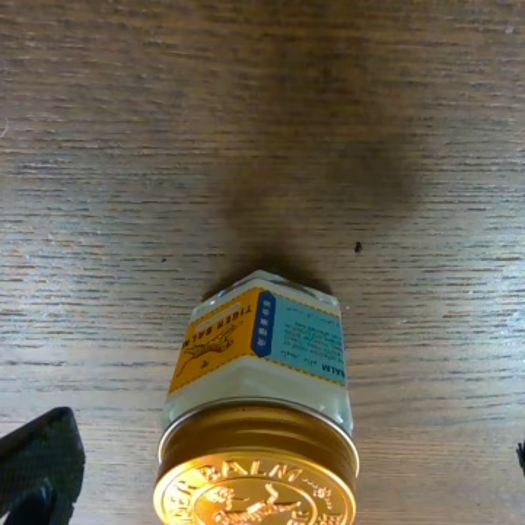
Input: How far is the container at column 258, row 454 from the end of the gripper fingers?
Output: My estimate: 16 millimetres.
